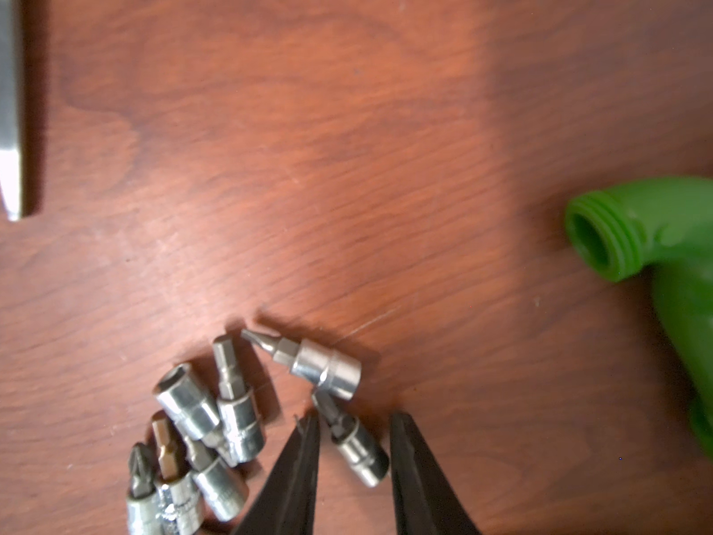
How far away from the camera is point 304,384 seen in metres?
0.091

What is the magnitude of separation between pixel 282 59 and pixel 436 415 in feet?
0.334

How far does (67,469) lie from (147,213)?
88 mm

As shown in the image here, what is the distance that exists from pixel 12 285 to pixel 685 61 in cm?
17.3

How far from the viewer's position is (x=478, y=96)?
0.069m

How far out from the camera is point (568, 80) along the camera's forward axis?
0.224ft

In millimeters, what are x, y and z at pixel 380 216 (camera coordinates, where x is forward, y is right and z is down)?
(77, 6, -12)

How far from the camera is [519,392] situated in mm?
96

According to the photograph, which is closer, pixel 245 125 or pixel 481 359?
pixel 245 125

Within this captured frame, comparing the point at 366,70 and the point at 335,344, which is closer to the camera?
the point at 366,70

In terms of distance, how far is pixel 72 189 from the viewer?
71mm

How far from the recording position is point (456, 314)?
0.086 metres

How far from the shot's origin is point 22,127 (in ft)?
0.216

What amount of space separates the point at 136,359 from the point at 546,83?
0.413 ft

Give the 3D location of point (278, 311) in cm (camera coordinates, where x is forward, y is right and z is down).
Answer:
(8.3, -2.2, 1.1)

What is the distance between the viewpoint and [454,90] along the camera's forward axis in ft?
0.223

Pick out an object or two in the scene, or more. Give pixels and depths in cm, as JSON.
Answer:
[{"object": "green hose nozzle", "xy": [707, 277], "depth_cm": 6.6}]
